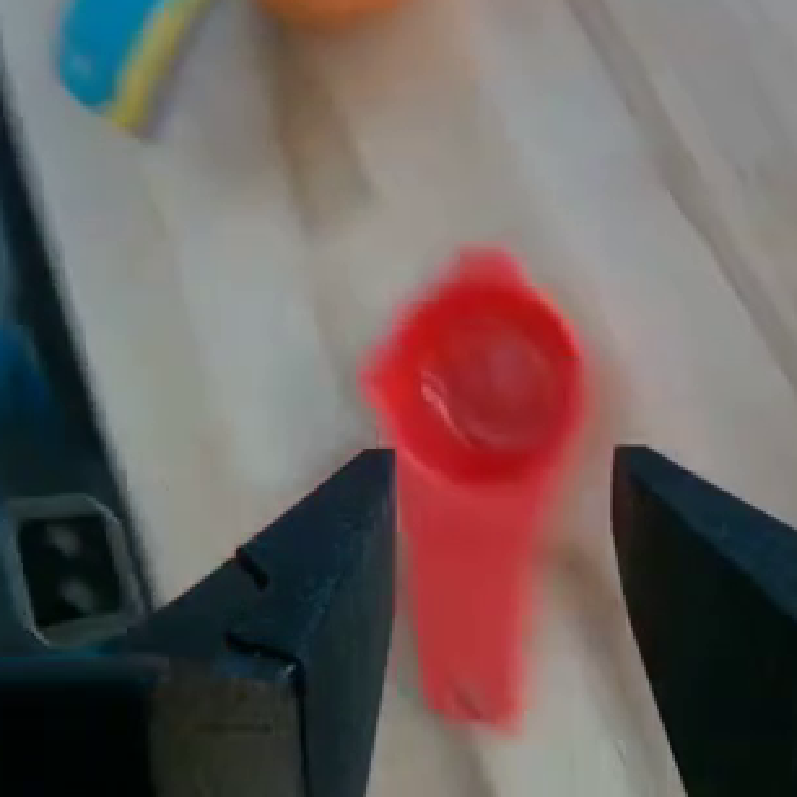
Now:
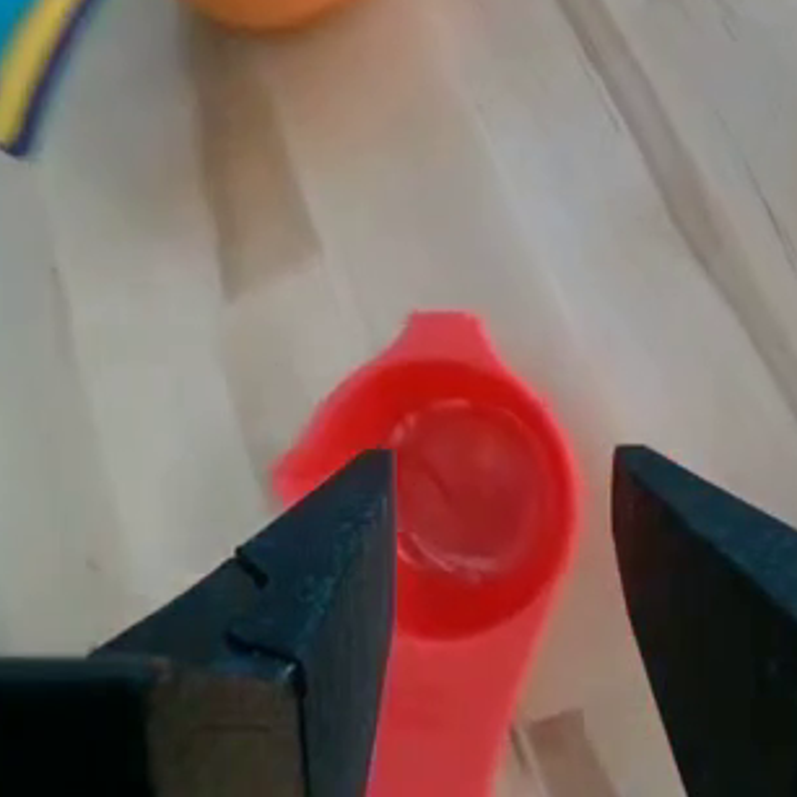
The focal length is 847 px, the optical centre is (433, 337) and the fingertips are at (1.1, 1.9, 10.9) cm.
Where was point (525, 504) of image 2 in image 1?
[548, 391]
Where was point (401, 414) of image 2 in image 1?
[454, 326]
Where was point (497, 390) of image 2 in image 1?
[526, 307]
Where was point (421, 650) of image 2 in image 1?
[452, 497]
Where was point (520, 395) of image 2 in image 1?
[544, 310]
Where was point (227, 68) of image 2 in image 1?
[294, 61]
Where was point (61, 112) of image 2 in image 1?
[180, 106]
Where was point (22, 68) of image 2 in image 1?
[143, 70]
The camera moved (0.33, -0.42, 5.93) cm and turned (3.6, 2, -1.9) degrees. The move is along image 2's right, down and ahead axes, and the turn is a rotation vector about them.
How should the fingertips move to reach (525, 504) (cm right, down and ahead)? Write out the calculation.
Match in image 1: (548, 391)
Lens distortion: small
Without the rotation = (548, 391) rotated by (-3.6, -2, 1.9) degrees = (516, 448)
Disparity in y = 448 − 504 = -56 px
Pixels from centre = 448 − 337 = 111 px
Depth = (focal length × move down − pixels from centre × move ahead) / disparity = (847 × (-0.42) − 111 × 5.93) / (-56) = (-355.74 − 658.23) / (-56) = -1013.97 / (-56) = 18.1 cm
Right of the camera = (x − centre x) × depth / focal length = (525 − 433) × 18.1 / 847 = 2.0 cm
Down from the camera = (y − centre y) × depth / focal length = (504 − 337) × 18.1 / 847 = 3.6 cm
From the fingertips = (right, down, depth) − fingertips = (2.0, 3.6, 18.1) − (1.1, 1.9, 10.9) = (0.9, 1.7, 7.2) cm
Would the fingertips close on that exact spot? no
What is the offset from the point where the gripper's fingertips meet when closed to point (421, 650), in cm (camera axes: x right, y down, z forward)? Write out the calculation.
Match in image 1: (452, 497)
Lens distortion: small
Without the rotation = (452, 497) rotated by (-3.6, -2, 1.9) degrees = (416, 553)
Disparity in y = 553 − 650 = -97 px
Pixels from centre = 553 − 337 = 216 px
Depth = (focal length × move down − pixels from centre × move ahead) / disparity = (847 × (-0.42) − 216 × 5.93) / (-97) = (-355.74 − 1280.88) / (-97) = -1636.62 / (-97) = 16.9 cm
Right of the camera = (x − centre x) × depth / focal length = (421 − 433) × 16.9 / 847 = -0.2 cm
Down from the camera = (y − centre y) × depth / focal length = (650 − 337) × 16.9 / 847 = 6.2 cm
From the fingertips = (right, down, depth) − fingertips = (-0.2, 6.2, 16.9) − (1.1, 1.9, 10.9) = (-1.3, 4.3, 6.0) cm
Would the fingertips close on that exact spot? no
